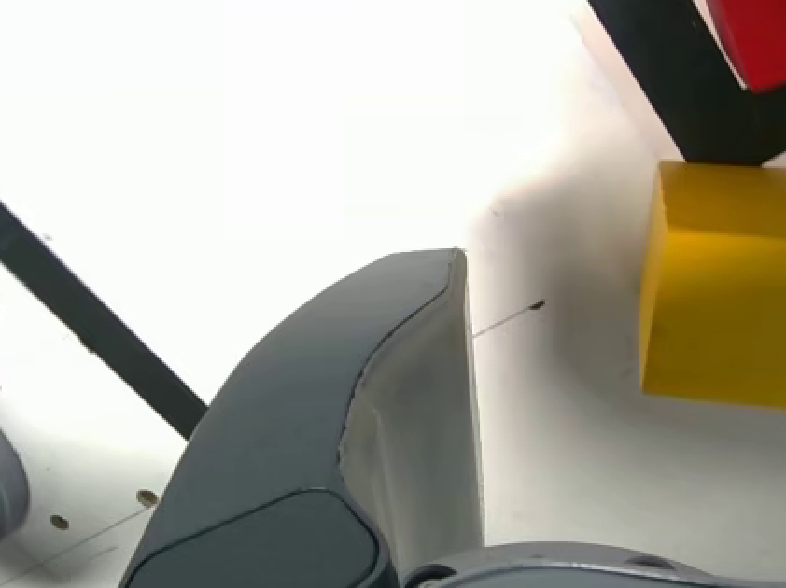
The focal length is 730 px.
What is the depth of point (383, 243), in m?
0.20
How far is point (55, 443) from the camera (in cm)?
27.2
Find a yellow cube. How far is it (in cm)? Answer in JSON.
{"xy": [764, 258], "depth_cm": 13.8}
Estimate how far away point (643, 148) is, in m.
0.17
